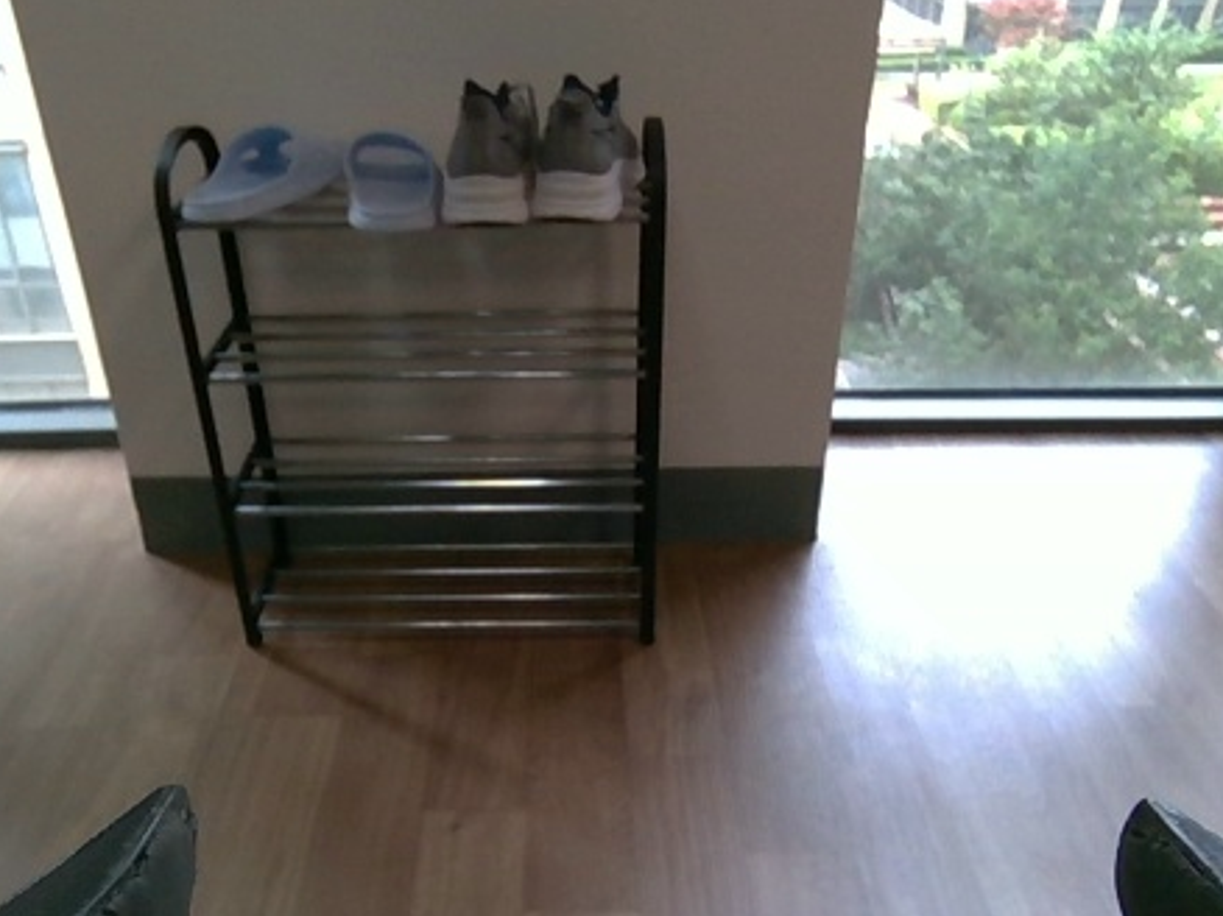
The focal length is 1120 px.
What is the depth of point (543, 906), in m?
1.005
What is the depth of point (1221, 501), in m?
1.592
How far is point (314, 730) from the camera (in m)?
1.207
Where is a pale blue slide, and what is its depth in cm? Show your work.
Position in the image: (258, 171)
Opposite edges: (182, 200), (337, 142)
Size in pixels = √((337 − 182)² + (200 − 142)²) = 165 px
Real size ≈ 18.0 cm
Depth = focal length × real size / size in pixels = 1120 × 18.0 / 165 = 122.2 cm
